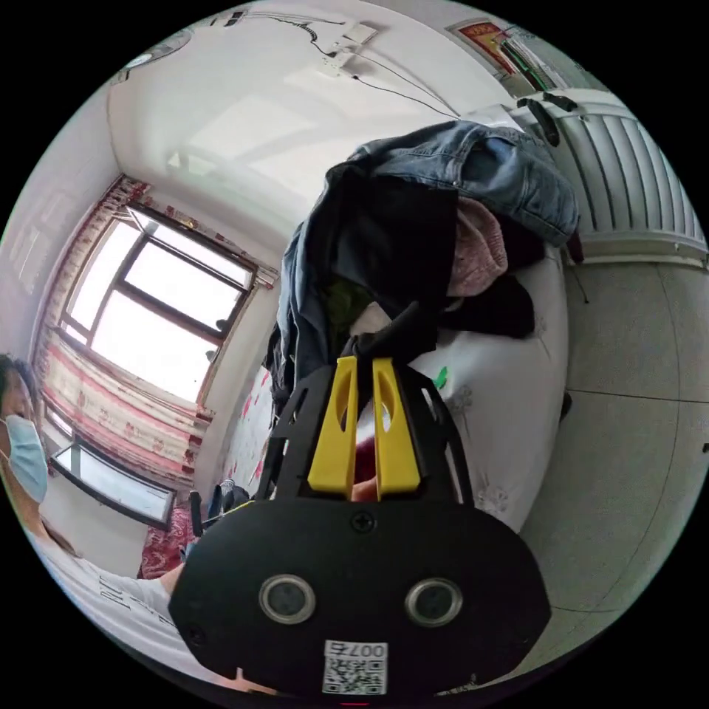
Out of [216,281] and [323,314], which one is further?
[216,281]

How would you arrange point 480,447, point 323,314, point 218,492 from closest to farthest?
1. point 480,447
2. point 323,314
3. point 218,492

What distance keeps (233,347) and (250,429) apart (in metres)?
1.26

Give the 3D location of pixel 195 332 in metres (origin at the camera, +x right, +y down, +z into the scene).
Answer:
(-1.955, -0.353, 2.135)

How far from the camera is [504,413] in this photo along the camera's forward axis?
21.5 cm

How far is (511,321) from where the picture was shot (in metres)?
0.24

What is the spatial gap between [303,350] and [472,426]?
0.36 m

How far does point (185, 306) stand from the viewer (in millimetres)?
2079

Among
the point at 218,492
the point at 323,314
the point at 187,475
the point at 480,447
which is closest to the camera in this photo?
the point at 480,447

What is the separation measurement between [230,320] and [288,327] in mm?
2240

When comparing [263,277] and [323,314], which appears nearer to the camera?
[323,314]

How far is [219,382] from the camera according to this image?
2072 millimetres

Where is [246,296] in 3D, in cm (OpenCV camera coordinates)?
(-131.3, -80.0, 230.6)

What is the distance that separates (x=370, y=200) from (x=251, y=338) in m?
2.35

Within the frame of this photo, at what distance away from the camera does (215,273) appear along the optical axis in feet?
7.24

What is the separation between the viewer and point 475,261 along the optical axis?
252mm

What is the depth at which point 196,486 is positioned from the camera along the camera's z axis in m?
1.84

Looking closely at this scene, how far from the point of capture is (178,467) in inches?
67.25

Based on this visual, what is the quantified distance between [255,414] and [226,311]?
178.0 cm

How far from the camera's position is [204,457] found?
6.353ft

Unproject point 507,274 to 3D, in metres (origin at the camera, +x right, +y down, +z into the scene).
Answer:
(0.250, -0.139, 0.262)

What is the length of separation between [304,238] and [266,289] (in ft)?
7.68
